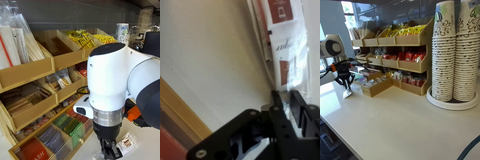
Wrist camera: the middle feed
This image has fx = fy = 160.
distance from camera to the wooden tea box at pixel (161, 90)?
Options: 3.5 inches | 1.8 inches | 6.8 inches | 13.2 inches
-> 6.8 inches
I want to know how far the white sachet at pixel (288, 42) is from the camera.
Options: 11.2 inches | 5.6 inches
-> 5.6 inches
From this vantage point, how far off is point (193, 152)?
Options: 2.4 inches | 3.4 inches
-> 3.4 inches
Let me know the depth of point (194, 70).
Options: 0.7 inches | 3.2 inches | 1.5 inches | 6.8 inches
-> 6.8 inches
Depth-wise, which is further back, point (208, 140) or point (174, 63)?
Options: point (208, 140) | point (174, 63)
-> point (174, 63)
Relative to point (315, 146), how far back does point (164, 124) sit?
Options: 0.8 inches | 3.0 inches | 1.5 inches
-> 3.0 inches
